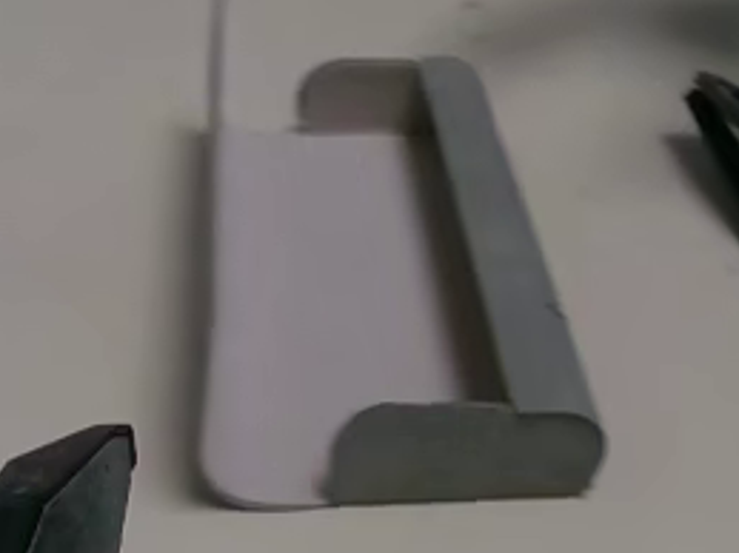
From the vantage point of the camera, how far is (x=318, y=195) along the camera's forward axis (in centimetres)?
32.2

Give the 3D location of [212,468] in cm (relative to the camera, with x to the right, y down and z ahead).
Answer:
(-3.4, 4.1, 23.5)

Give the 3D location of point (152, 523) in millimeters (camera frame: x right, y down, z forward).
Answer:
(-45, 51, 228)

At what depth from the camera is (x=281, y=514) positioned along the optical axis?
0.759 ft

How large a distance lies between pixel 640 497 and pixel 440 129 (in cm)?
11.5

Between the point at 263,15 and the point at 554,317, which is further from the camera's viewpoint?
the point at 263,15

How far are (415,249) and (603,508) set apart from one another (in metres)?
0.097

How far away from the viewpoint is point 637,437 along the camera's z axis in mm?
252

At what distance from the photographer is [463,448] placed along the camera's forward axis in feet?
0.750

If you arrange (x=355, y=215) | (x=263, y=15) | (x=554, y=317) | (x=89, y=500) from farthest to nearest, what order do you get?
(x=263, y=15)
(x=355, y=215)
(x=554, y=317)
(x=89, y=500)

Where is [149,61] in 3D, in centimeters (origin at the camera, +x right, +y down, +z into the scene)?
(-7.6, -7.4, 38.7)

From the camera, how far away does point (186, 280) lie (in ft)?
0.955

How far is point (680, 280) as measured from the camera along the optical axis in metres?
0.298

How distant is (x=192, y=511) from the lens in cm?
23.0

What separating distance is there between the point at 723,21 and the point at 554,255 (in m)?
0.168

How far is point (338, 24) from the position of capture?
41.3cm

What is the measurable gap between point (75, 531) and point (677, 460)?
174 millimetres

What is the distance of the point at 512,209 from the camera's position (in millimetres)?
279

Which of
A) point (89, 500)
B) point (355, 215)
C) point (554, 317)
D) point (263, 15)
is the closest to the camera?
point (89, 500)

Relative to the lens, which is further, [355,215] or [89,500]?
[355,215]

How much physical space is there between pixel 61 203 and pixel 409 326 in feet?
0.362

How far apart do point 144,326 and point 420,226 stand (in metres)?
0.083
